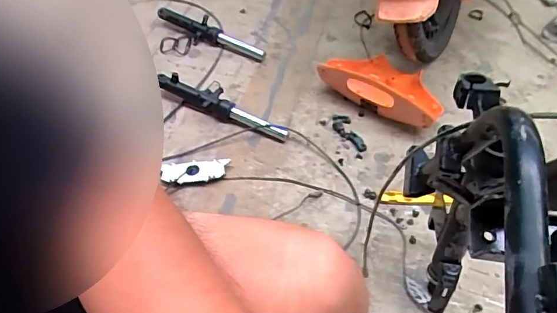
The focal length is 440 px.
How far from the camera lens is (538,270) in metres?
0.196

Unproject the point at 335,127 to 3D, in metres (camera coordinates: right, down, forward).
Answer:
(0.122, -0.062, 0.935)

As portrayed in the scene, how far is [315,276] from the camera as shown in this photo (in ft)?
0.932

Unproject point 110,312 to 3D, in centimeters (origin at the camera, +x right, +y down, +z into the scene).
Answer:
(-9.2, 8.5, 23.7)

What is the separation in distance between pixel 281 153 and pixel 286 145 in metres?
0.022

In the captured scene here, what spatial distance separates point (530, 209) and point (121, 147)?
23.4 centimetres

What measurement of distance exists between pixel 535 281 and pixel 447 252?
0.476 metres

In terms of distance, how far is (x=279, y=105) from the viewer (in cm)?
98.4

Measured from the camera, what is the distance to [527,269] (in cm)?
19.8

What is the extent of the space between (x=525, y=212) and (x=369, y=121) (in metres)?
0.753

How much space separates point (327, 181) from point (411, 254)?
209 mm

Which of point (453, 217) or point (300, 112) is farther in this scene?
point (300, 112)

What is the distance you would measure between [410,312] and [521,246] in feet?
1.836

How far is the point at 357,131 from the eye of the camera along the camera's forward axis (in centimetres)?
93.1

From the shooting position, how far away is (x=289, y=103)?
38.22 inches

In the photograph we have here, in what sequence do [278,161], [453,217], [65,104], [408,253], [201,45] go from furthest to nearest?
[201,45] → [278,161] → [408,253] → [453,217] → [65,104]

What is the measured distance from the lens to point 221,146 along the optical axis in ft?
2.990

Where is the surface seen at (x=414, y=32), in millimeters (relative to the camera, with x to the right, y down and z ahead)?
(271, -246, 875)

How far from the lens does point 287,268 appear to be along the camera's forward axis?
0.285 m

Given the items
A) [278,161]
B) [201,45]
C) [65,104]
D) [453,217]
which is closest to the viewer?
[65,104]

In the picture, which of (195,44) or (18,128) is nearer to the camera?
(18,128)

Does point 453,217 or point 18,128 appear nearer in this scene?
point 18,128

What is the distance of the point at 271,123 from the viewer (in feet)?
3.000
